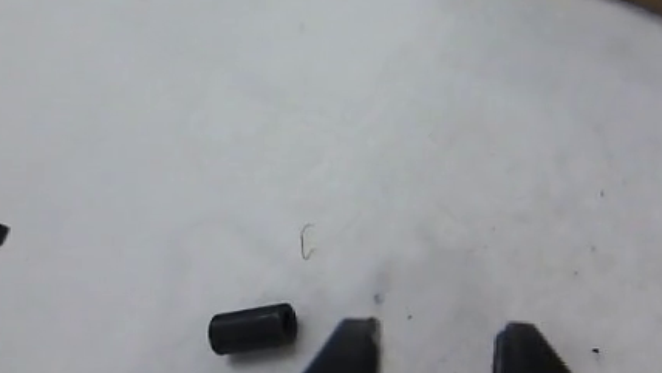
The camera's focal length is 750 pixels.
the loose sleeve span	3.8 cm
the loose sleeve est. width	1.9 cm
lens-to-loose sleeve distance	32.5 cm
